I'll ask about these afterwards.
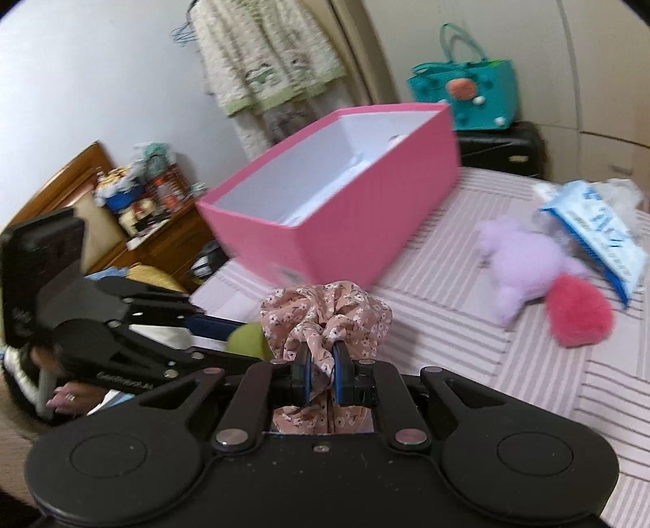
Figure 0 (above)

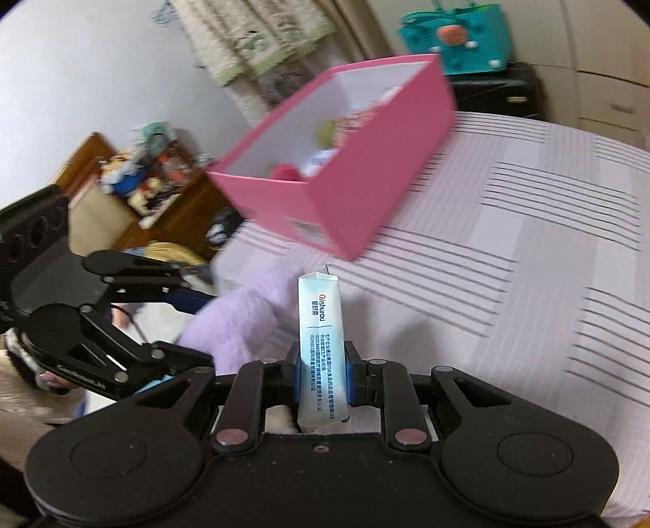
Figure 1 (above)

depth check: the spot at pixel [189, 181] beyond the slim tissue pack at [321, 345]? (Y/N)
Y
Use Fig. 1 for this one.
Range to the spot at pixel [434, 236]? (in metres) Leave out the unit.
0.271
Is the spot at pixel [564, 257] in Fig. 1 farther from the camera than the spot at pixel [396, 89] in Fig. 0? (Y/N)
N
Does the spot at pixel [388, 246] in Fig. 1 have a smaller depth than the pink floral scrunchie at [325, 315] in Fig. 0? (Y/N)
N
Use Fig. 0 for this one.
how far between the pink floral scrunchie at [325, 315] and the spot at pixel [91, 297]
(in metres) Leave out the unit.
0.174
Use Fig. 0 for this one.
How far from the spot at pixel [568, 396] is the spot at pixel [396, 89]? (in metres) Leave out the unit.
1.162
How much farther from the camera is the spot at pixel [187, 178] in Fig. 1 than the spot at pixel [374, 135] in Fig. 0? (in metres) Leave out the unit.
0.830
